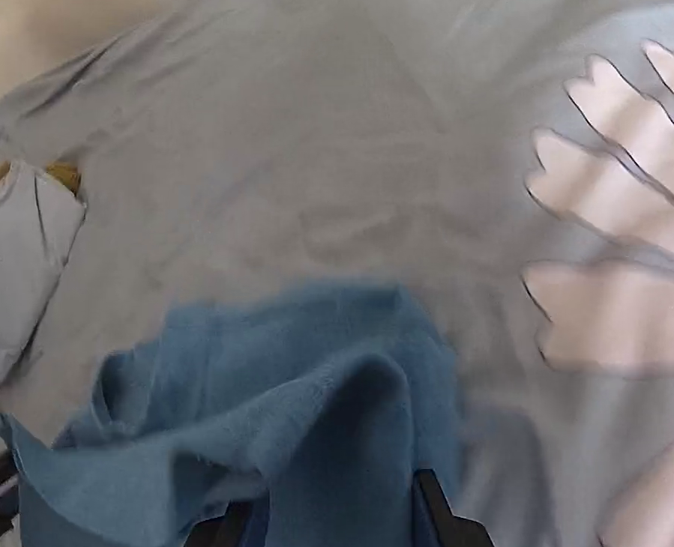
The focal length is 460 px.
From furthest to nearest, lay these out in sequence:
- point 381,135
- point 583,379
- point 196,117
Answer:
1. point 196,117
2. point 381,135
3. point 583,379

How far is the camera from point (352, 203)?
218 millimetres

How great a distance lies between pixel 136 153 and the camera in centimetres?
41.2

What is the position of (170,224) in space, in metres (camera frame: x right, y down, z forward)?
(-0.120, -0.039, 0.322)

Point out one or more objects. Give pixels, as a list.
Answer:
- blue garment (305,418)

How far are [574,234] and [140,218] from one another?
0.326 metres

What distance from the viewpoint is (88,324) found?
0.372 meters

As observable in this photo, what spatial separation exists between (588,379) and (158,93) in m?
0.456

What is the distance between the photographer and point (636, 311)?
128 mm

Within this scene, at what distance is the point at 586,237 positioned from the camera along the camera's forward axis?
0.147 metres

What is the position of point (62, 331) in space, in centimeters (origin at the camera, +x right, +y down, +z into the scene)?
(-28.1, 4.8, 41.3)

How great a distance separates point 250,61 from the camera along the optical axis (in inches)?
13.16

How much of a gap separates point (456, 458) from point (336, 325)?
0.220 ft

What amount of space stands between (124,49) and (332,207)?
1.769ft

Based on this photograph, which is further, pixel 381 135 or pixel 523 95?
pixel 381 135

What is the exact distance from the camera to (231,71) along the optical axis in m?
0.347

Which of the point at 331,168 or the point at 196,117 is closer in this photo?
the point at 331,168

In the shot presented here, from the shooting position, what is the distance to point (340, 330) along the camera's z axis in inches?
6.84
